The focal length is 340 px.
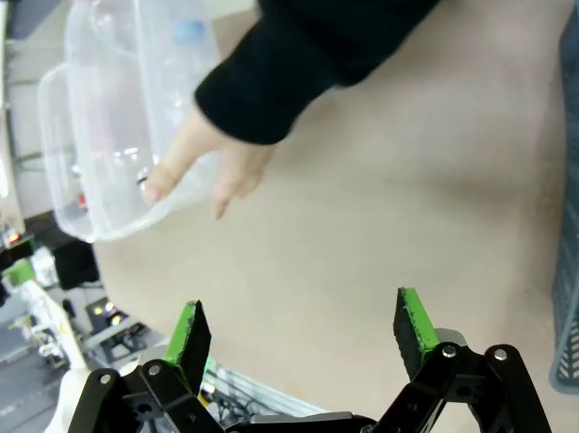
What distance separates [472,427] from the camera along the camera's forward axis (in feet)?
1.192

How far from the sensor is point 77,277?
60.88 inches

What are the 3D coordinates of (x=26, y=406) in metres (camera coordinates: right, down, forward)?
(-3.444, 2.459, 3.000)

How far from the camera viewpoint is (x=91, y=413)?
0.240ft

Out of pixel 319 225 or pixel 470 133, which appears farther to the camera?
pixel 319 225

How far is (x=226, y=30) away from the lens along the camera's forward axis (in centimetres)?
40.0

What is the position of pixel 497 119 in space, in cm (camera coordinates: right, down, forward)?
(19.6, -9.3, 27.4)

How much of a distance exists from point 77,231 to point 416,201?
2.008 ft

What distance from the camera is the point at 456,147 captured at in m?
0.304

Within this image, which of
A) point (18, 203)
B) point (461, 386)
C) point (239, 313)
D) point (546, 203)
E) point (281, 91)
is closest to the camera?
point (461, 386)

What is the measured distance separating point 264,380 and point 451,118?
51.3cm

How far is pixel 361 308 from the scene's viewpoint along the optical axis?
0.413 metres

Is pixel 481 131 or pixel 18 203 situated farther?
pixel 18 203

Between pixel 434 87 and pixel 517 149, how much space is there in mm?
101

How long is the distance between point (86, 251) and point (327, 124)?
1698 millimetres

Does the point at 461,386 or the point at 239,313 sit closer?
the point at 461,386

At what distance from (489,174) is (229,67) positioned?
25.5cm

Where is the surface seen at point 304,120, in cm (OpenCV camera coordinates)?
(1.7, -11.0, 38.5)

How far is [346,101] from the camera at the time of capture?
1.150ft

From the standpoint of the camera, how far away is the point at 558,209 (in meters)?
0.260

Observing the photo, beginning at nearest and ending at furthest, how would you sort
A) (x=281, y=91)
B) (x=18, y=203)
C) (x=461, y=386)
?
(x=461, y=386)
(x=281, y=91)
(x=18, y=203)

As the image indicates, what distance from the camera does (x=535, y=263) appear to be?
0.936 ft

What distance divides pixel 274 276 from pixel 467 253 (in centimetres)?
25.9
